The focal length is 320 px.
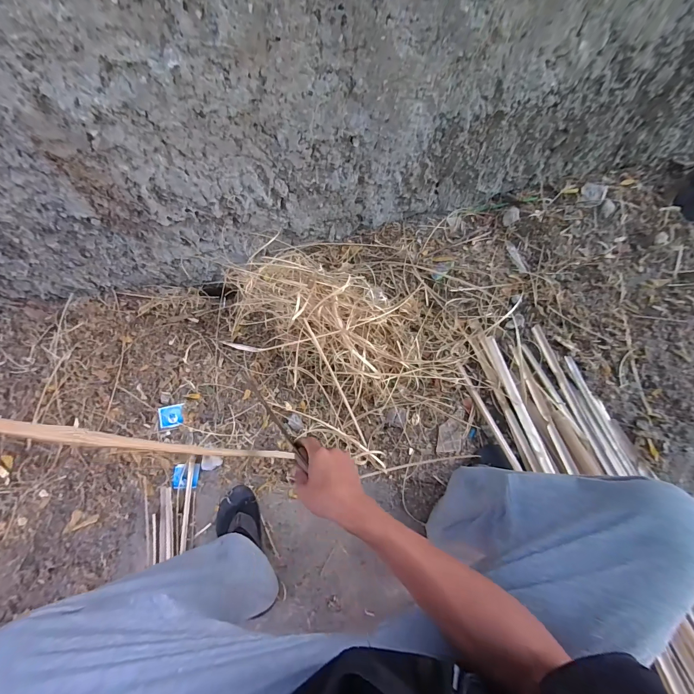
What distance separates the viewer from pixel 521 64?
2.432ft

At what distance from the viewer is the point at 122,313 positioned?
3.204 ft

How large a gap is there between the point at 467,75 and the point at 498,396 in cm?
75.7

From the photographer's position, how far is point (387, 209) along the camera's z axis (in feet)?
3.235

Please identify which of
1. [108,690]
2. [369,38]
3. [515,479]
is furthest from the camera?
[369,38]

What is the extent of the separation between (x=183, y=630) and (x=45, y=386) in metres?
0.832

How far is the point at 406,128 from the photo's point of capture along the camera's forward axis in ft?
2.597

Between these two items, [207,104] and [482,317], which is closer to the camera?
[207,104]

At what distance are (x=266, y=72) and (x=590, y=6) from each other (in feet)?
2.271

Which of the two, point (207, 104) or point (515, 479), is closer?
point (515, 479)

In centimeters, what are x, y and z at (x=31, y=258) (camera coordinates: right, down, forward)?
(-81.4, -22.9, 84.0)

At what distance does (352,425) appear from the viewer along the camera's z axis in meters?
0.851

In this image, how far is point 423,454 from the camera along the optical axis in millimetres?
813

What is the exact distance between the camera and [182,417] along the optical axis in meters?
0.886

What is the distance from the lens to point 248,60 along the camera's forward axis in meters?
0.605

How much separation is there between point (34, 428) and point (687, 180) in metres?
1.690

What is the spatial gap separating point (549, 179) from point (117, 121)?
118.6 centimetres

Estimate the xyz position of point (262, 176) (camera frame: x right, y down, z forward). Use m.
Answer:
(-0.210, -0.423, 0.807)

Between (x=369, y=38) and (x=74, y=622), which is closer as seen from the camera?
(x=74, y=622)

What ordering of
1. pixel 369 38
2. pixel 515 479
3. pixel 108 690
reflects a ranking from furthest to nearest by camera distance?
1. pixel 369 38
2. pixel 515 479
3. pixel 108 690

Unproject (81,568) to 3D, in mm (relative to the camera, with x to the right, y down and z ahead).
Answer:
(-623, 520, 761)

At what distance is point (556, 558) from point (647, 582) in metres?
0.082

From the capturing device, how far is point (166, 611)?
0.402 metres
